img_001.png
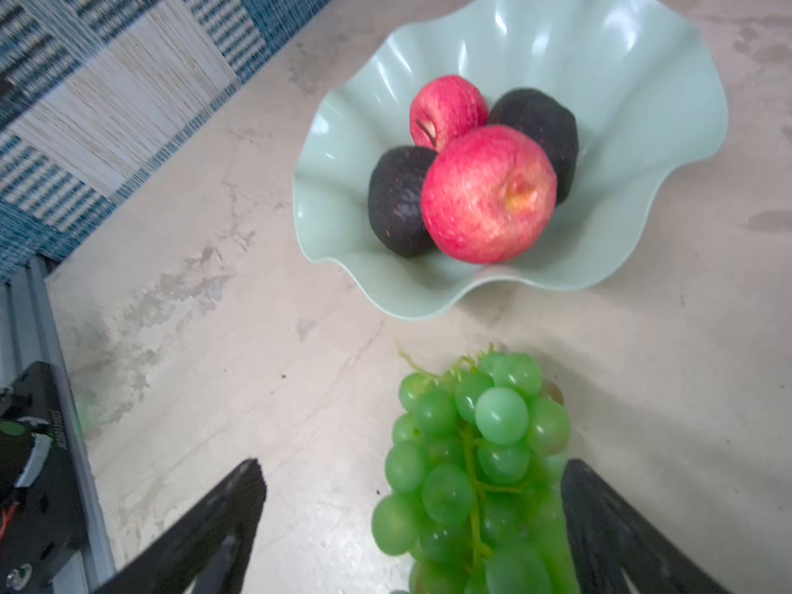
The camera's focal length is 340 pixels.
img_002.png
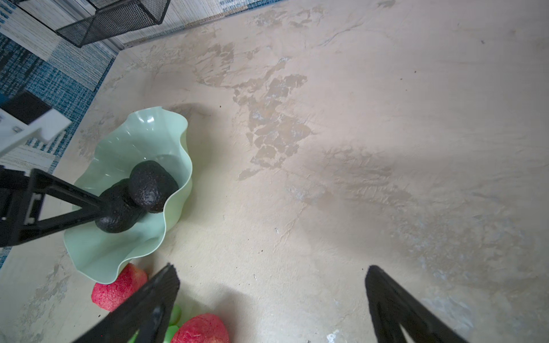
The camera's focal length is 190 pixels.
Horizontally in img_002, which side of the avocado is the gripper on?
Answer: right
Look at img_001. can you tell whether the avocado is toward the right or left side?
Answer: right
